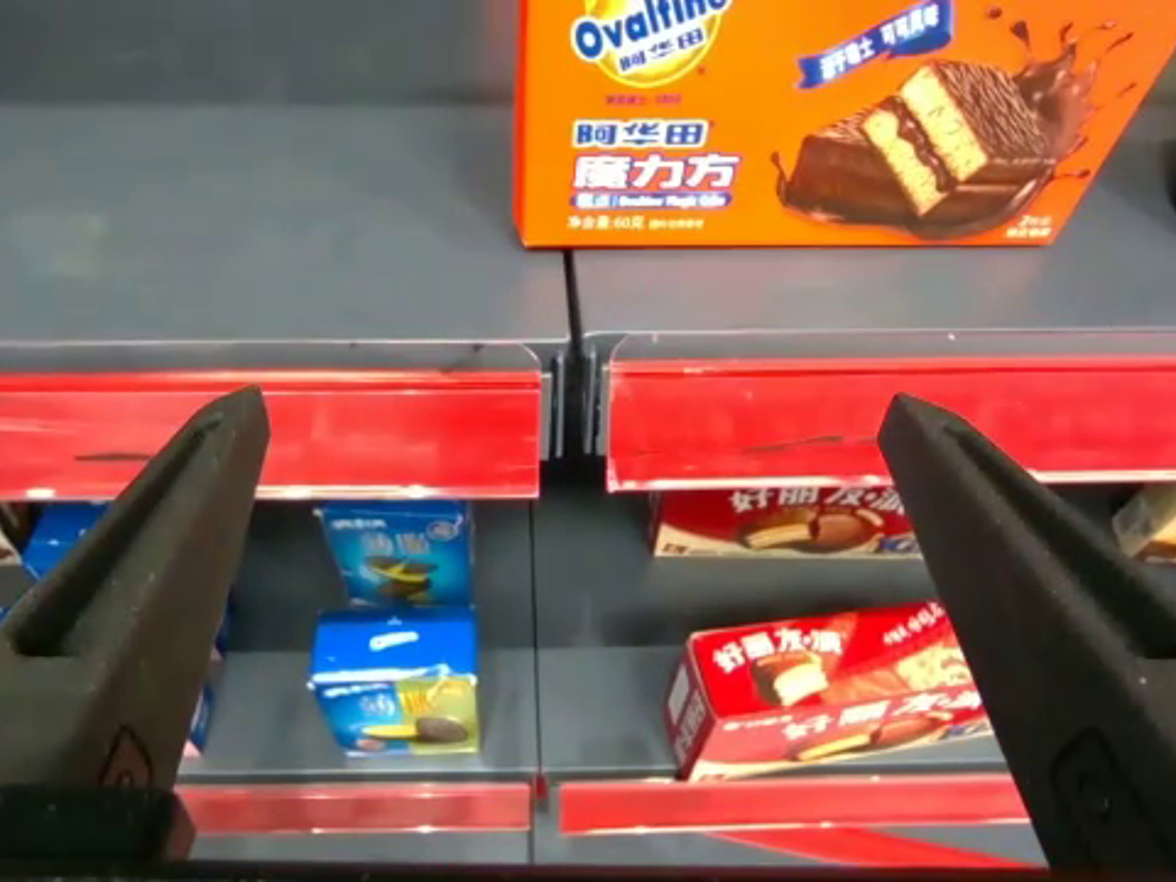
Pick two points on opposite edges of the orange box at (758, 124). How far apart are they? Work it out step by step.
True size ≈ 17.9 cm
Endpoints: (515, 124), (1128, 124)
Size in the image = 1128 - 515 = 613 px
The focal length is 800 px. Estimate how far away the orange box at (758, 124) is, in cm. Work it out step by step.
Distance = focal length · true size / size in the image = 800 · 17.9 / 613 = 23.4 cm
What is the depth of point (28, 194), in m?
0.278
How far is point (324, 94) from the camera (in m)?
0.316
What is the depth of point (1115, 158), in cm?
29.1
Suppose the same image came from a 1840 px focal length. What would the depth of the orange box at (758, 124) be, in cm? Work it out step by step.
Distance = focal length · true size / size in the image = 1840 · 17.9 / 613 = 53.7 cm
